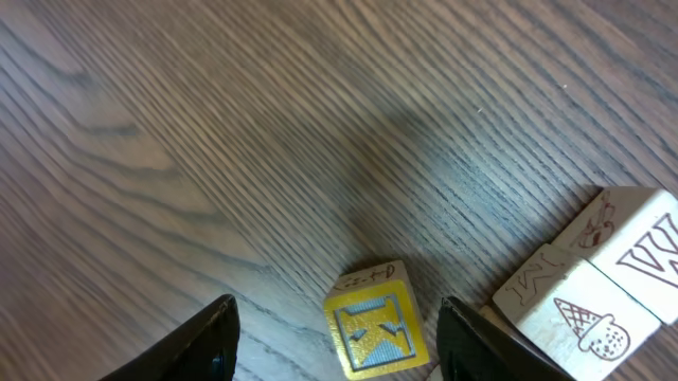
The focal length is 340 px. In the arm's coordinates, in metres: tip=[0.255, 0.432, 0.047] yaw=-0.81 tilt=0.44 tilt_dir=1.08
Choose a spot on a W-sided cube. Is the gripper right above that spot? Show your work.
W-sided cube: pixel (373, 316)
Where the gripper would land: (346, 288)
Gap right in the image ≈ 0.009 m
Gap up in the image ≈ -0.009 m
Image right, in the arm's axes = (cos(yaw), sin(yaw)) = (cos(-0.81), sin(-0.81)) = (0.689, -0.724)
Image up, in the arm's axes = (-sin(yaw), cos(yaw)) = (0.724, 0.689)
Move = gap right × image right + gap up × image up = 0.009 × (0.689, -0.724) + (-0.009) × (0.724, 0.689) = (0.000, -0.013) m
Target = tip + move = (0.255, 0.432) + (0.000, -0.013) = (0.255, 0.419) m
Length of the move = √(0.000² + (-0.013)²) = 0.013 m
Lined up (within 0.02 m)? 0.013 < 0.02, so yes
